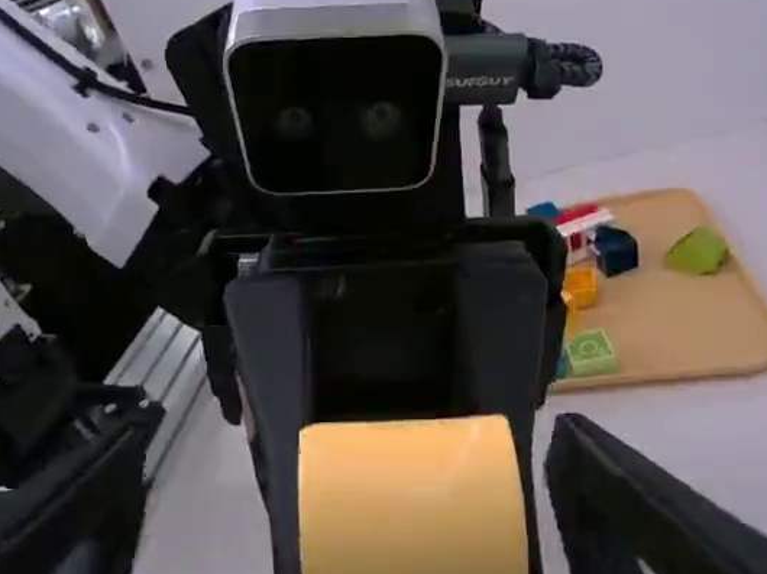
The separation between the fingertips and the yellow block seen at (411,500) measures 0.6 inches.
